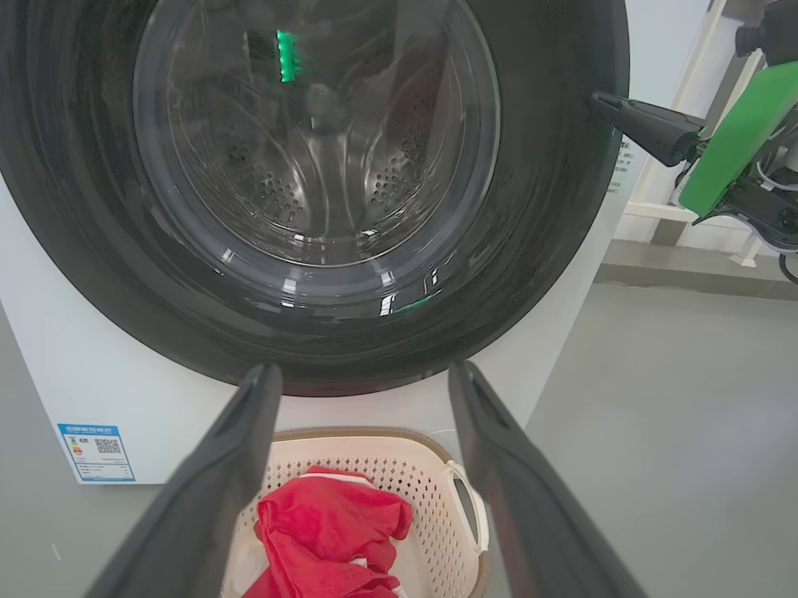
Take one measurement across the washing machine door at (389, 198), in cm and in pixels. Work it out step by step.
True size ≈ 46.0 cm
Opposite edges: (14, 198), (601, 198)
Size in pixels = 601 − 14 = 587 px
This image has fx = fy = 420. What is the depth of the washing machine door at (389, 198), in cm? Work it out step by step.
Depth = focal length × true size ÷ size in pixels = 420 × 46.0 ÷ 587 = 32.9 cm
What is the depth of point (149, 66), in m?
0.309
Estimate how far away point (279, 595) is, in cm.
40.1
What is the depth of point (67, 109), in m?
0.293
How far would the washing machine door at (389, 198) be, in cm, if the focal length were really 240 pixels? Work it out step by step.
Depth = focal length × true size ÷ size in pixels = 240 × 46.0 ÷ 587 = 18.8 cm
